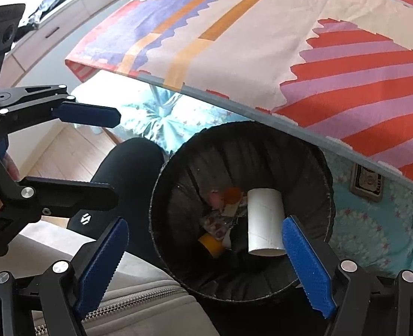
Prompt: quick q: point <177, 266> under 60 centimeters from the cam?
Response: Yes

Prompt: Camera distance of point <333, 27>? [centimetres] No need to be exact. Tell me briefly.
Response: Looks like 21 centimeters.

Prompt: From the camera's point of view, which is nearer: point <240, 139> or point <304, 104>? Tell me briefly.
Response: Point <304, 104> is nearer the lens.

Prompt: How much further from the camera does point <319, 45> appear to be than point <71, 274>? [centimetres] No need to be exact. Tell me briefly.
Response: Around 13 centimeters, I think.

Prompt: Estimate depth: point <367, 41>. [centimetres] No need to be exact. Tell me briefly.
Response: I'd estimate 19 centimeters.

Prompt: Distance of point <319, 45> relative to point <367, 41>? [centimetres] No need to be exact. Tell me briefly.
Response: Estimated: 7 centimeters.

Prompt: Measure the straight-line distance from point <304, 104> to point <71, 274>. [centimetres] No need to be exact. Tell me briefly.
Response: It comes to 19 centimeters.

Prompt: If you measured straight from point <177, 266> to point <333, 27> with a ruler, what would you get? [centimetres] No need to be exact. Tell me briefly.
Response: roughly 36 centimeters

